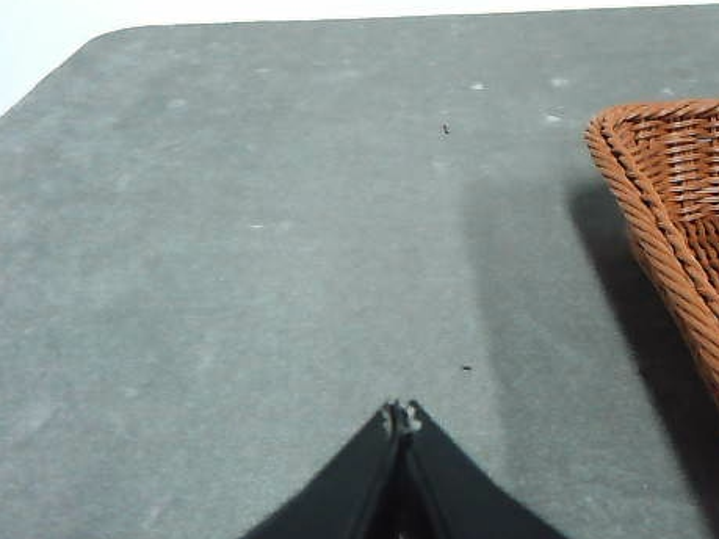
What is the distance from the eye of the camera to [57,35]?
74.8cm

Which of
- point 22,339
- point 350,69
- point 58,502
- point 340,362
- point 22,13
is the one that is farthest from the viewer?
point 22,13

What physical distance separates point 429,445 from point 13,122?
1.767 ft

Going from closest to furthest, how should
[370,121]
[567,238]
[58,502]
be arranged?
[58,502], [567,238], [370,121]

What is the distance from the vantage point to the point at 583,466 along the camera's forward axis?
0.255 m

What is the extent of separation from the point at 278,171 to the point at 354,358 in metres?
0.189

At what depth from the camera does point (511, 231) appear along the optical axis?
15.24 inches

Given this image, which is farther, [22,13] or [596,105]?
[22,13]

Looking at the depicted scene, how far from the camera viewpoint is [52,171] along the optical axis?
0.480 m

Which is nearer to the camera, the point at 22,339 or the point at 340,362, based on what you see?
the point at 340,362

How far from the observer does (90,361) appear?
0.322 metres

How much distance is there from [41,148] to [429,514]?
0.494 metres

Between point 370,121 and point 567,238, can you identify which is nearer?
point 567,238

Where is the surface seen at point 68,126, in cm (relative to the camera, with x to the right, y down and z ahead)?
(-21.4, -10.6, 54.2)

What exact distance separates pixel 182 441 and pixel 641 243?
0.193 metres

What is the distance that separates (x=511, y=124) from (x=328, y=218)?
0.172 meters

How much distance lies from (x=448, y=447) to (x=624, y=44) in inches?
23.76

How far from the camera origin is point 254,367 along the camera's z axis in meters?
0.311

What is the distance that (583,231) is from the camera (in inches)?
15.05

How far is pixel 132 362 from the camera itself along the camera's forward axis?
12.57 inches

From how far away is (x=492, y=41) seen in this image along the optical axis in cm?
65.2

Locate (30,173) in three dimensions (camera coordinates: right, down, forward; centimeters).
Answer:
(-21.4, -6.3, 48.2)

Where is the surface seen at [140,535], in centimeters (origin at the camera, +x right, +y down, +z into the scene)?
(-7.4, 9.0, 24.6)
